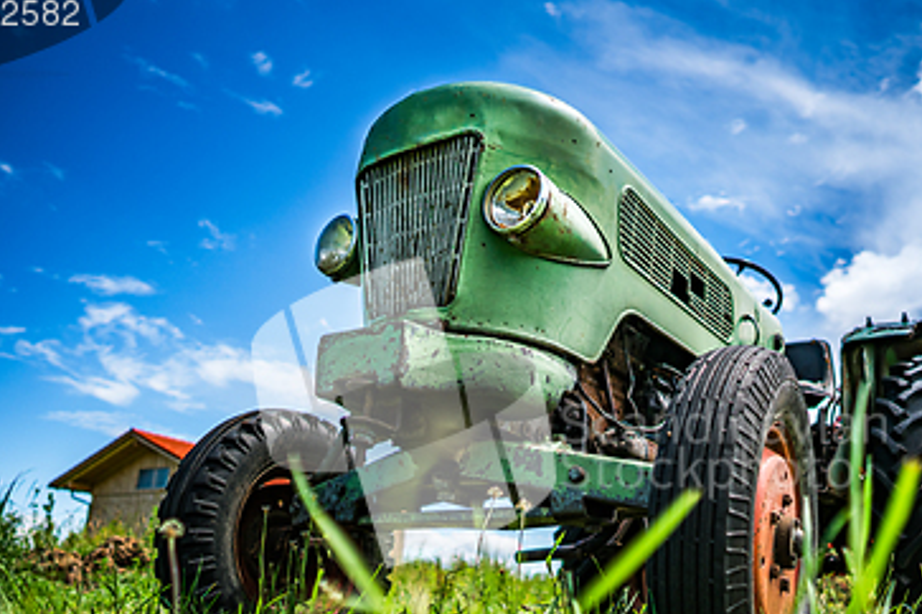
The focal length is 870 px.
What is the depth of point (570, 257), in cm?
236.5
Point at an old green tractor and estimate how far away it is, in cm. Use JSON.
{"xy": [577, 397], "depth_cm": 246.2}
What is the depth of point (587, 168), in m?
2.45
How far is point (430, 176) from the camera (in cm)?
241.9
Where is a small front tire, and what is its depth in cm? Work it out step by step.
Pixel: (250, 511)
Edge pixels: (201, 602), (298, 412)
Apparent size = √((298 - 201)² + (602 - 412)²) = 213 px
Physical size ≈ 60.7 cm
Depth = focal length × physical size / apparent size = 870 × 60.7 / 213 = 247.9 cm
